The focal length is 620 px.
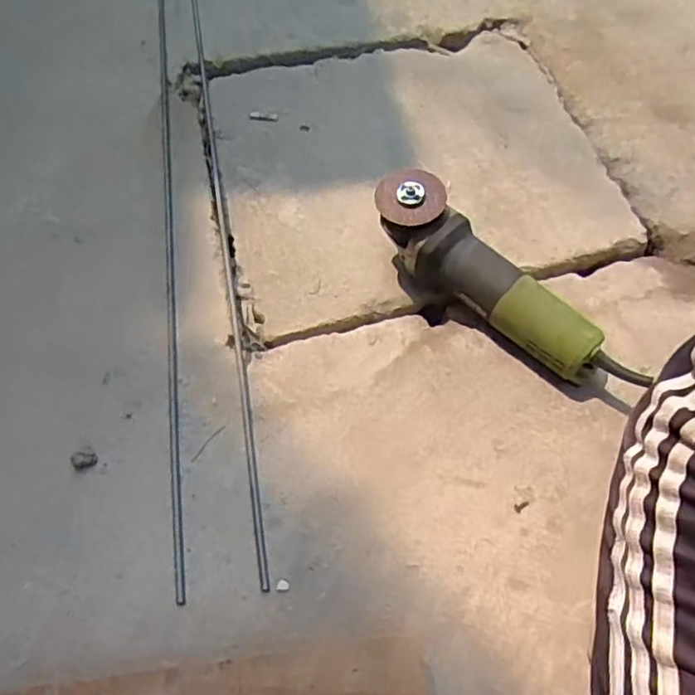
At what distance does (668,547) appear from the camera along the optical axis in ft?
0.899

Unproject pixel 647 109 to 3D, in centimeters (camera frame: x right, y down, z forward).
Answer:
(44.8, -35.5, 93.3)

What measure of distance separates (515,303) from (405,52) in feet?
1.866

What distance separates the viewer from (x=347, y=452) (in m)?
0.601

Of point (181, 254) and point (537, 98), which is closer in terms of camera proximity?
point (181, 254)

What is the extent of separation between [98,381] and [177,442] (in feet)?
0.376

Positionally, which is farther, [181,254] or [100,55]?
[100,55]

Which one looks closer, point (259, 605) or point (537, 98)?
point (259, 605)

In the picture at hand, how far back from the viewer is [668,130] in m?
0.895

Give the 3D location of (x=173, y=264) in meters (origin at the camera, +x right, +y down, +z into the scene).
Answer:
(-0.202, -0.096, 0.725)

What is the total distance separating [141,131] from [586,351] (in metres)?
0.659

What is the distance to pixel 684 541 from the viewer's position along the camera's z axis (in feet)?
0.892

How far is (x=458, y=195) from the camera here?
812 mm

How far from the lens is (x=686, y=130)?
897mm

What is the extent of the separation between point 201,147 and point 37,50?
1.167ft

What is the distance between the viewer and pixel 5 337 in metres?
0.672

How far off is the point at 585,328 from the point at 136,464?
17.95 inches

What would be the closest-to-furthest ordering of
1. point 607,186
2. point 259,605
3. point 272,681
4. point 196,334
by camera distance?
point 272,681, point 259,605, point 196,334, point 607,186

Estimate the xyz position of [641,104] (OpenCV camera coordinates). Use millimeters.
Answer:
(440, -363, 935)

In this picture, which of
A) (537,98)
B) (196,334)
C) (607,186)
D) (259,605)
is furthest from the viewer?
(537,98)

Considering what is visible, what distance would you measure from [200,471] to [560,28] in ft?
3.003

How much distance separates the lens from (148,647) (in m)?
0.500

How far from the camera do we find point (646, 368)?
2.185ft
